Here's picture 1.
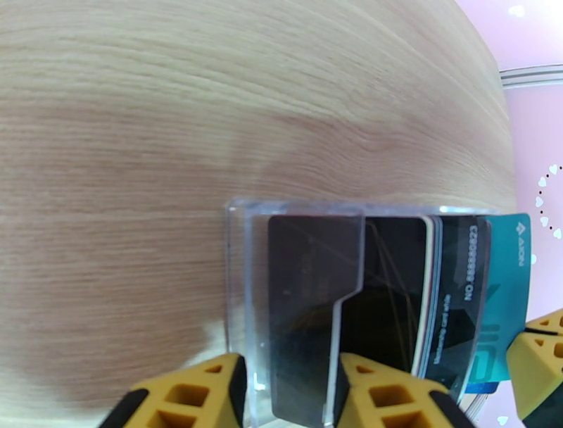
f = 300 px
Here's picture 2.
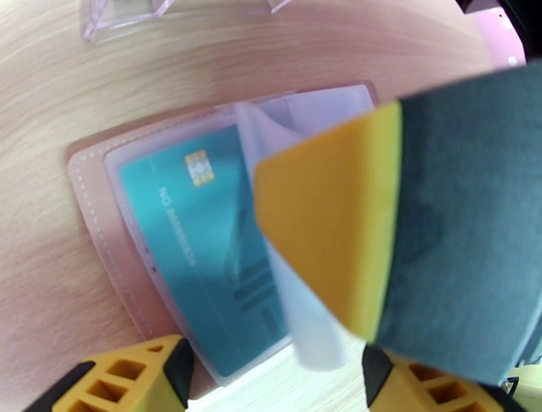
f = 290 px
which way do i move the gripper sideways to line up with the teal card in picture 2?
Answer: left
